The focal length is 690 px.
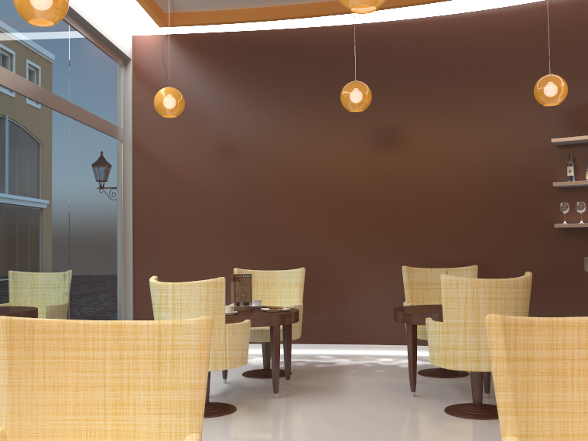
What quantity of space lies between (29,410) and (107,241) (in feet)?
17.9

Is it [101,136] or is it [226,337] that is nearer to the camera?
[226,337]

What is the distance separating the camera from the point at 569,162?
6971 millimetres

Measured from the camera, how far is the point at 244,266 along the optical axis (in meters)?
8.04

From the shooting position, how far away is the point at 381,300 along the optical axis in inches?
306

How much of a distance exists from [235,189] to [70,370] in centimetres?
586

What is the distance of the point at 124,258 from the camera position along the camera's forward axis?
8.10 meters

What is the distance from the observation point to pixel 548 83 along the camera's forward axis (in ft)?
20.4

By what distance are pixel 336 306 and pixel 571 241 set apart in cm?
263

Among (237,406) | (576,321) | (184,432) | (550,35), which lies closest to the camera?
(184,432)

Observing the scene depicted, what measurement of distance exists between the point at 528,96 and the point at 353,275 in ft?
8.96

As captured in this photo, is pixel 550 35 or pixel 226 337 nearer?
pixel 226 337

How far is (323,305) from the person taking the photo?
25.9ft

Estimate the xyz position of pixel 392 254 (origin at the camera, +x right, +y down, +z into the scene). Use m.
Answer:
(1.12, 0.39, 7.77)

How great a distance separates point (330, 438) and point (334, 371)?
232cm

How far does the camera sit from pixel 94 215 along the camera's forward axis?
718 cm

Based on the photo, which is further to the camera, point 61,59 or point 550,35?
point 550,35

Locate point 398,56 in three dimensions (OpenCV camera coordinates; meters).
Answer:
(1.19, -1.87, 7.82)

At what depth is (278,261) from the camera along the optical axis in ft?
26.2

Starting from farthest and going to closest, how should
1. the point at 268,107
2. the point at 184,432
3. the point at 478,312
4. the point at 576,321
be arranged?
the point at 268,107
the point at 478,312
the point at 576,321
the point at 184,432

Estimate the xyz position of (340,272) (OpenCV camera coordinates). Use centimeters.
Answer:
(54, 60, 789)

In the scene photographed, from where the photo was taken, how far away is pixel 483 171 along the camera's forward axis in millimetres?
7492

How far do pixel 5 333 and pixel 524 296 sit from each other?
11.9 ft
